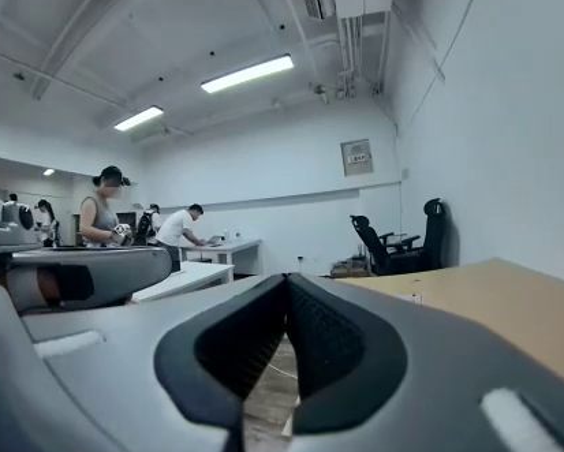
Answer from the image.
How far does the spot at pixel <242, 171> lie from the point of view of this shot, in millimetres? 3528 mm
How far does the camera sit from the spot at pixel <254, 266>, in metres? 3.705 m
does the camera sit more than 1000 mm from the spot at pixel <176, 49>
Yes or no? yes
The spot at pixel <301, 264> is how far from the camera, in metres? 3.434 m
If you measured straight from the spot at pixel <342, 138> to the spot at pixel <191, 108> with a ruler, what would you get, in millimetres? 2701 mm
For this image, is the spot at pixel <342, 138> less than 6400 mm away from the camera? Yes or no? yes
